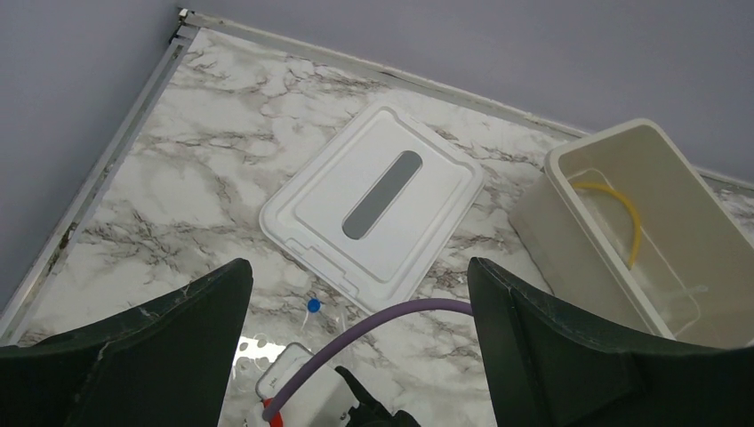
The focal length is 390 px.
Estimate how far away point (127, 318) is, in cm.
8.7
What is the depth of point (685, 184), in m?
0.508
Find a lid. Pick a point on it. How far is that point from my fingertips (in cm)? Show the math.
Where the fingertips would meet: at (361, 266), depth ≈ 14.9 cm
Lid: at (364, 213), depth ≈ 50.9 cm
Forward = object depth − fingertip depth = 50.9 − 14.9 = 36.0 cm
Right of the fingertips ≈ -1.3 cm
Down from the fingertips ≈ -2.4 cm
Total distance = √(forward² + right² + down²) = √(36.0² + (-1.3)² + (-2.4)²) = 36.1 cm
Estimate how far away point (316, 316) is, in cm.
45.7
